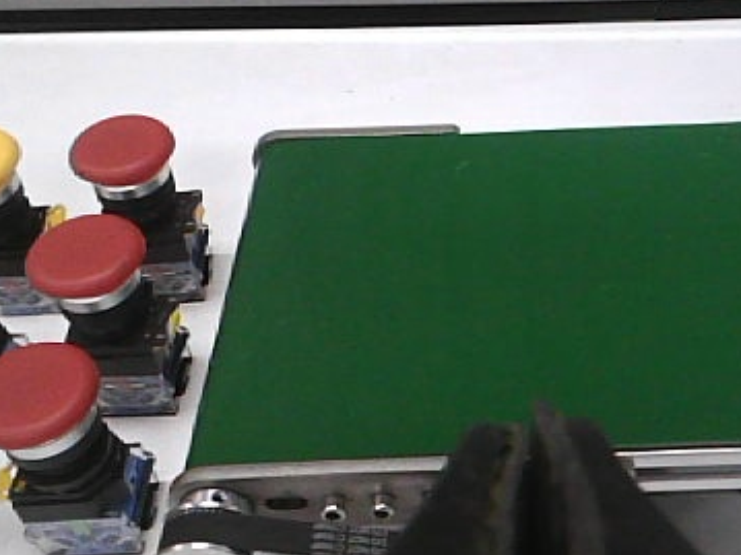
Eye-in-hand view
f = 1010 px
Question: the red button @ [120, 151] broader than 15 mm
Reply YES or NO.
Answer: YES

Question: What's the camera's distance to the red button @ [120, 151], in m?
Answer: 0.384 m

